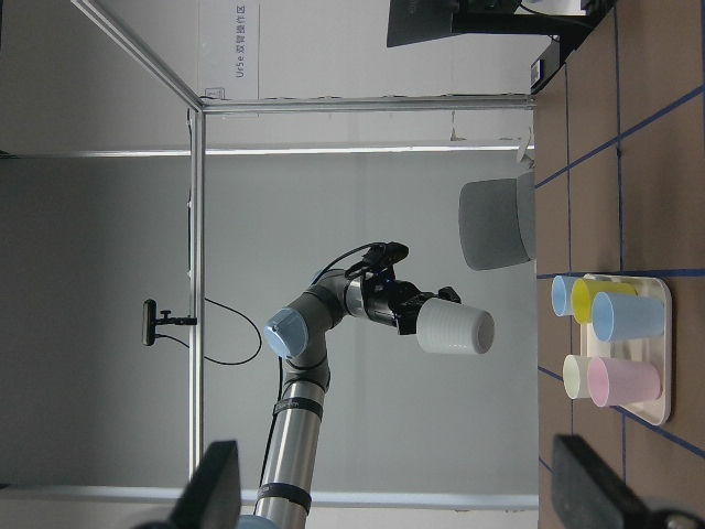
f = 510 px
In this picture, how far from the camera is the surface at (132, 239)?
9.0 feet
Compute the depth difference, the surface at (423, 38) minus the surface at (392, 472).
-4.4 feet
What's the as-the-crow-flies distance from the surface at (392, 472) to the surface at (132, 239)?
6.0 feet
